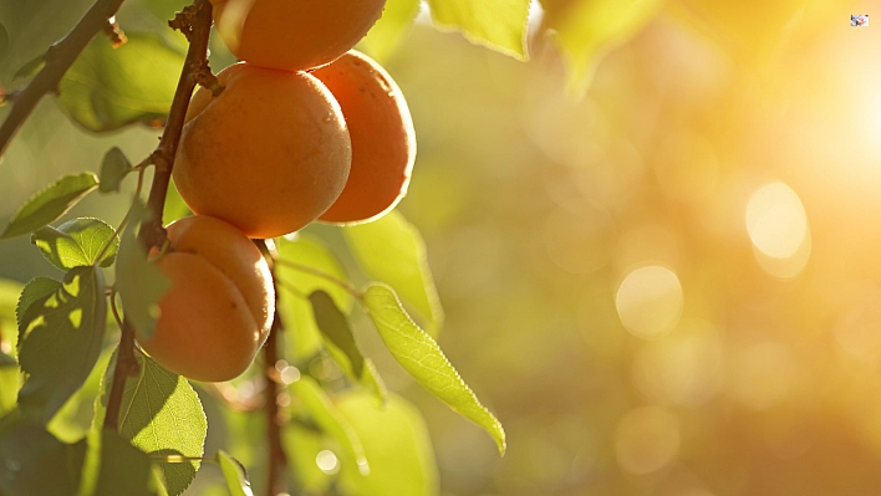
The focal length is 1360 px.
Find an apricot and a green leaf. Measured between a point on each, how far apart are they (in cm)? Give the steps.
Apricot: pixel (263, 151), depth ≈ 31.6 cm
Green leaf: pixel (426, 359), depth ≈ 36.8 cm
Difference across the image ≈ 6.5 cm
Depth difference = 36.8 − 31.6 = 5.2 cm
Total distance = √(difference across the image² + depth difference²) = √(6.5² + 5.2²) = 8.3 cm
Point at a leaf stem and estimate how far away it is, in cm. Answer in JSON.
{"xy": [322, 276], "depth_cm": 42.2}
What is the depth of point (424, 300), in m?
0.471
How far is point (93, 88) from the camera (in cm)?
39.4
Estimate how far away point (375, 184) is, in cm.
35.1
